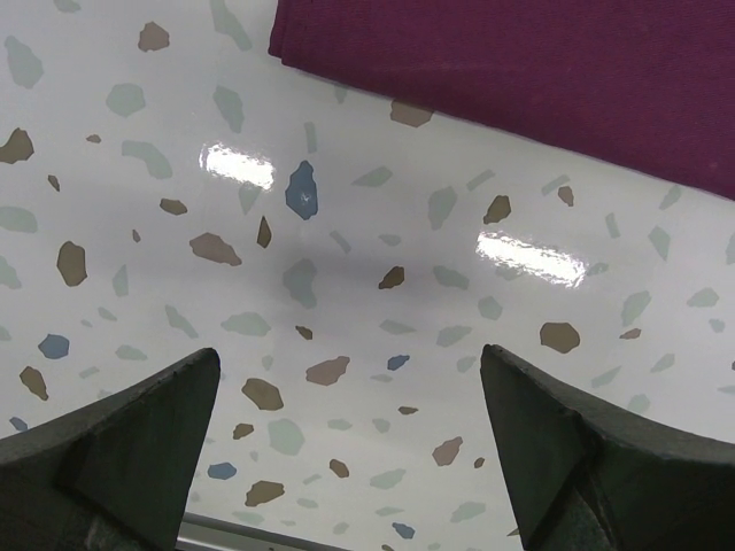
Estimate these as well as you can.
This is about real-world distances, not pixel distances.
What's the straight distance from the spot at x=376, y=131 over to the spot at x=109, y=208? Round it.
Answer:
roughly 11 cm
Report the point-to-point distance between the spot at x=683, y=188 and the spot at x=636, y=269. Round it.
Answer:
roughly 3 cm
So how far away from us is the spot at x=376, y=131 in this picture? Round it.
Answer:
roughly 16 cm
Would you say the spot at x=109, y=208 is behind the spot at x=84, y=35, depth-wise, from the camera's view?
Answer:
yes
So is the spot at x=683, y=188 further from the camera than 35 cm, would you say?
Answer:
no
Estimate how far from the lens the spot at x=456, y=82 is. Round it.
Answer:
roughly 15 cm
